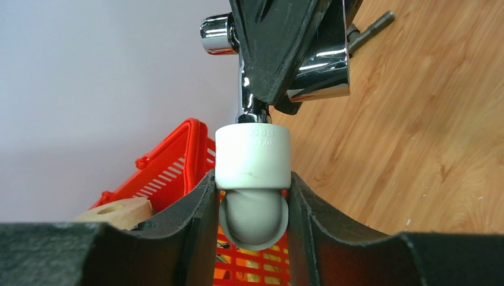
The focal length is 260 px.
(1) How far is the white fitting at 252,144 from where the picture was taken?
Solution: 11.3 cm
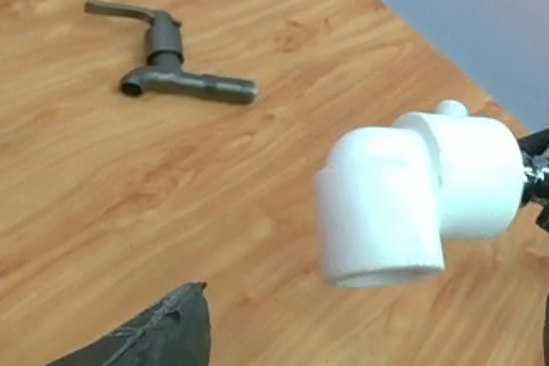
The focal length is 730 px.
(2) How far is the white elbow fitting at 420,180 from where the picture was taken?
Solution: 19.3 cm
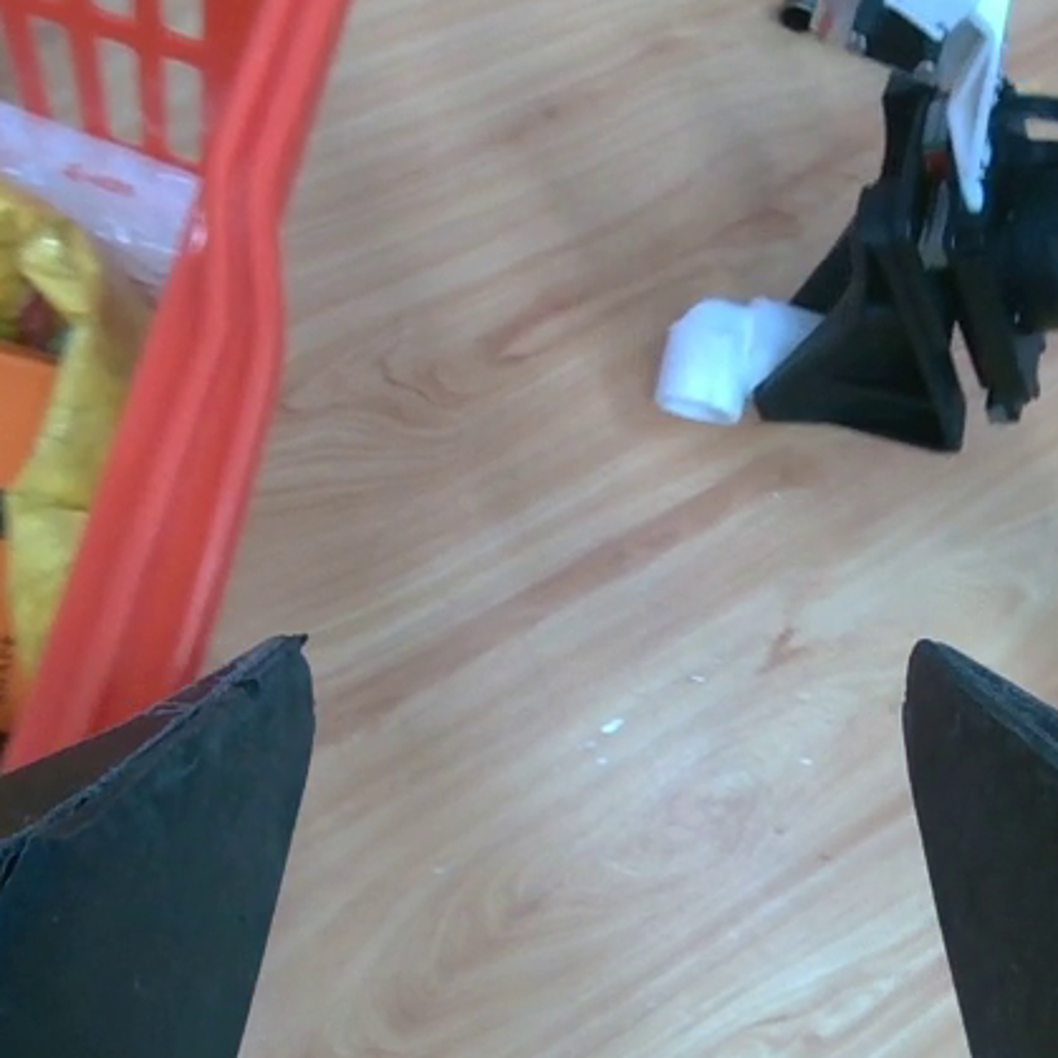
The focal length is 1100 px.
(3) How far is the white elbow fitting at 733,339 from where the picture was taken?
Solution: 40.2 cm
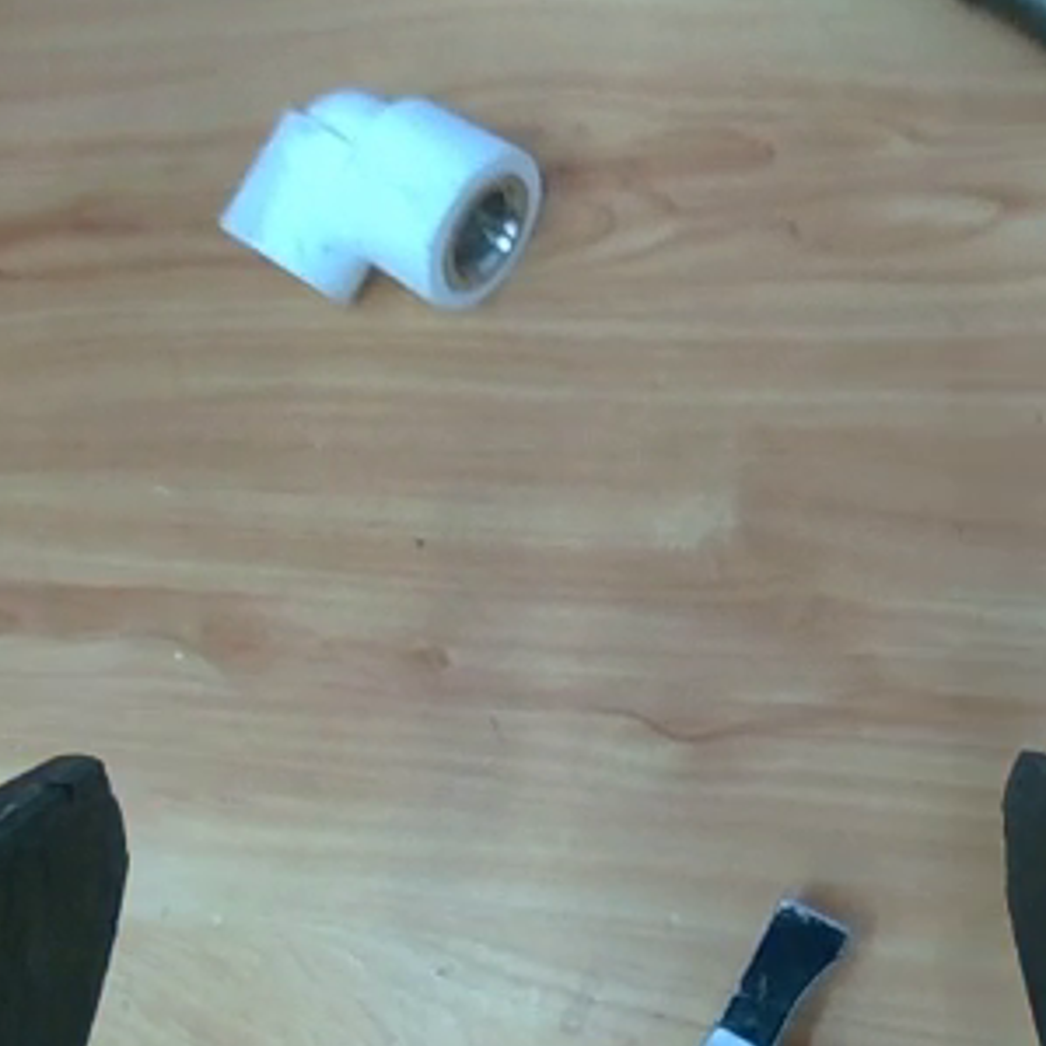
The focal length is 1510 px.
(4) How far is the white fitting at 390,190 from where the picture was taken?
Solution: 31.6 cm
